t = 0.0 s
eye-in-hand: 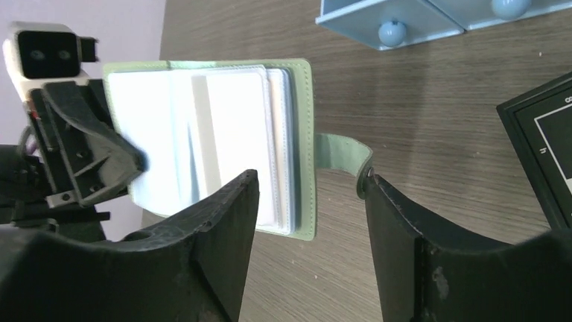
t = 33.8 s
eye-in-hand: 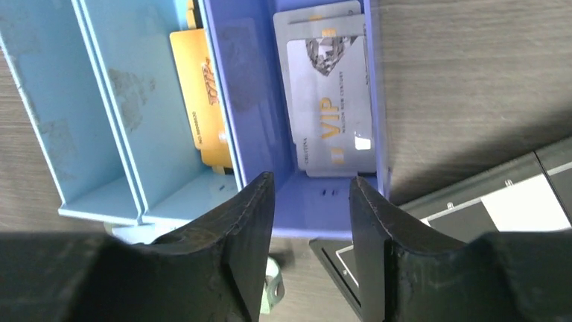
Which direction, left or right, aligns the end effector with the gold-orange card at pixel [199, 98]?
left

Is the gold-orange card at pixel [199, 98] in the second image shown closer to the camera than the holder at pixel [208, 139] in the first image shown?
nope

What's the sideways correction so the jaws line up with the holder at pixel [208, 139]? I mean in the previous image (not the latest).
left by 6.0 cm

